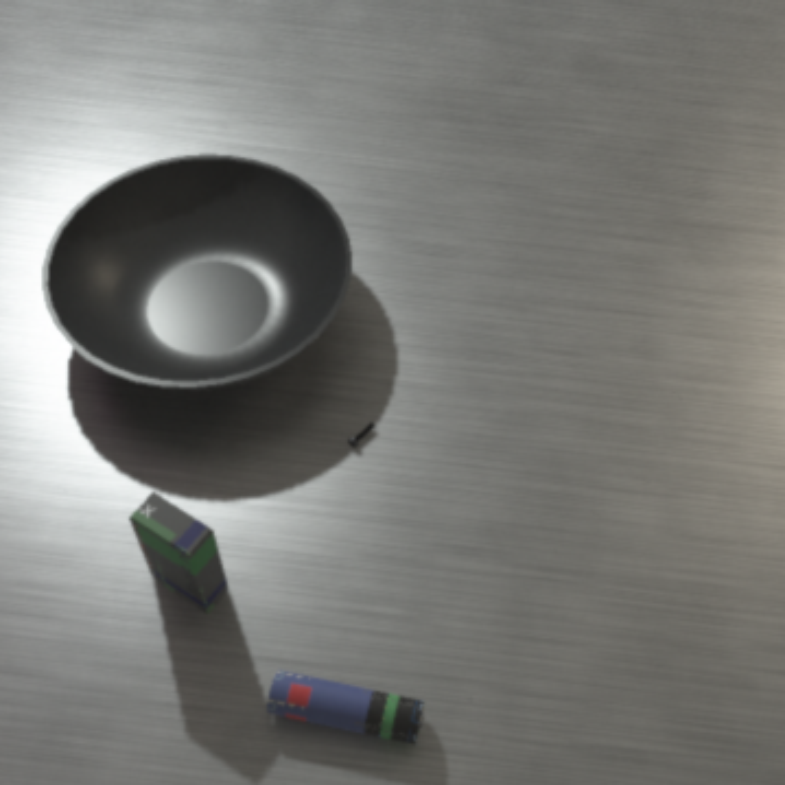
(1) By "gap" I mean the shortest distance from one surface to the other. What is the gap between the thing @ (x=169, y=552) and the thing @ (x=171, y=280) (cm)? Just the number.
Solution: 6.7
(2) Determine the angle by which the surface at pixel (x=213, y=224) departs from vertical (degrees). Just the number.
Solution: 53
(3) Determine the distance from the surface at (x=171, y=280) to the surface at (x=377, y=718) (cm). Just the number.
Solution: 27.3
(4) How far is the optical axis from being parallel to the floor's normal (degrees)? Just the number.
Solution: 34
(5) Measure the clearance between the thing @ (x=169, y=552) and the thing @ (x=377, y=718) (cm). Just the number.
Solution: 4.6
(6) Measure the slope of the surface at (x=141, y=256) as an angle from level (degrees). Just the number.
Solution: 33
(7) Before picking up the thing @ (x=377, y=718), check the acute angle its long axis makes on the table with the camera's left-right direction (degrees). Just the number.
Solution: 13
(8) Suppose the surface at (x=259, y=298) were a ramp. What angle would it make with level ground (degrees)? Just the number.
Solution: 0
